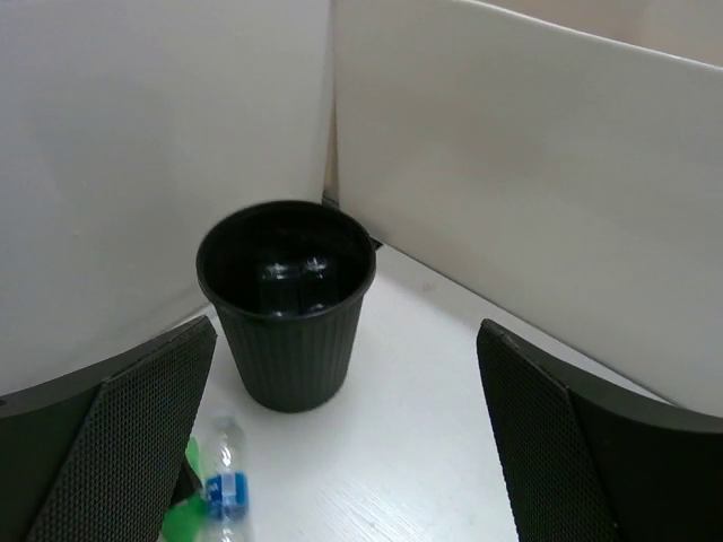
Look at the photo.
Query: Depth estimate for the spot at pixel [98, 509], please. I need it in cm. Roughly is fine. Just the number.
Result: 9
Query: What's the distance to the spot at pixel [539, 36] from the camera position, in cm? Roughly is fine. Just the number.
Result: 58
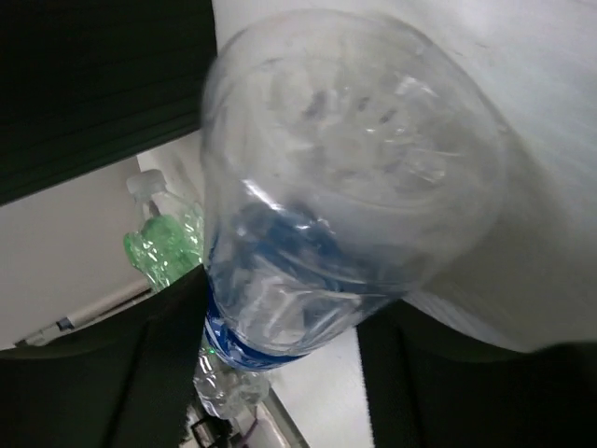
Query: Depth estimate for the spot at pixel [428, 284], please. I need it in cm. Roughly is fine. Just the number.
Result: 13
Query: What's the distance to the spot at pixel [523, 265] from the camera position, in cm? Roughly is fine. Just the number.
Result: 9
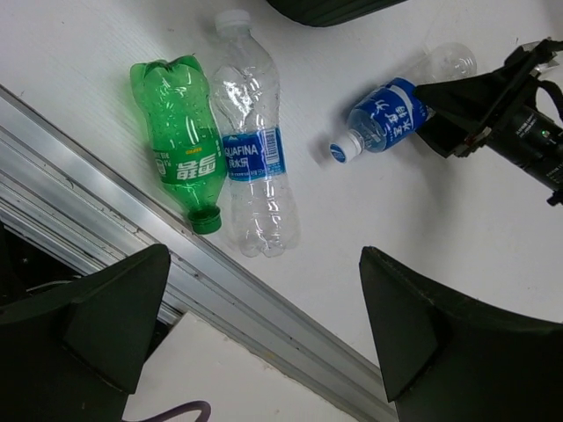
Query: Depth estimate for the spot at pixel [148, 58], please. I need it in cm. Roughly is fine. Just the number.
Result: 31
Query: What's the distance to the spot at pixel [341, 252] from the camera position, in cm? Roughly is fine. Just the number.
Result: 45
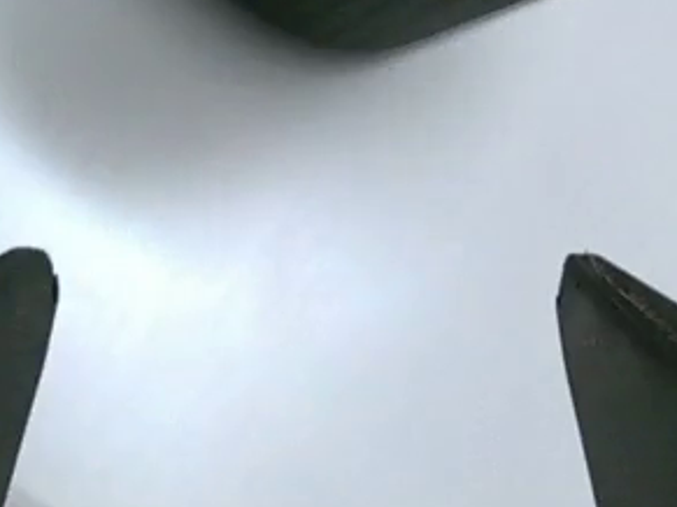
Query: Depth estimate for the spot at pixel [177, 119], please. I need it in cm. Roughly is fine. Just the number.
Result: 41
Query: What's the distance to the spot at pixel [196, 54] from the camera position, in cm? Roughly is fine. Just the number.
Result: 42
